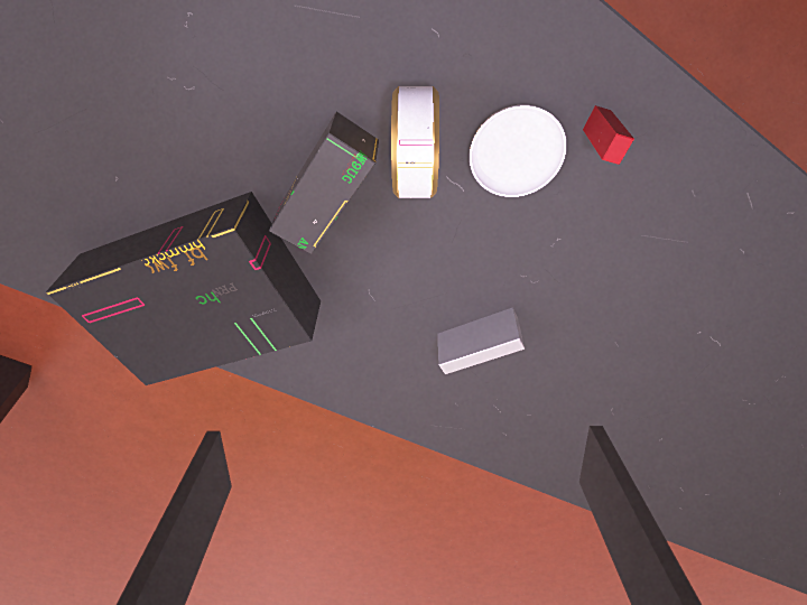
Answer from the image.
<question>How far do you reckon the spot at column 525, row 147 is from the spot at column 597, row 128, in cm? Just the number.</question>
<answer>6.3</answer>
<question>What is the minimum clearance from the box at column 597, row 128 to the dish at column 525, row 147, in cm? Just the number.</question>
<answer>1.7</answer>
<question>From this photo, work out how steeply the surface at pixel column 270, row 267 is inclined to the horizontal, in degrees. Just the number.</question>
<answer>90</answer>
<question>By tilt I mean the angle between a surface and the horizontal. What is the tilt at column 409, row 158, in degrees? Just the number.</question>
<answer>9</answer>
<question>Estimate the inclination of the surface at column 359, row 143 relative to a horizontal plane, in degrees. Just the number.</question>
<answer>90</answer>
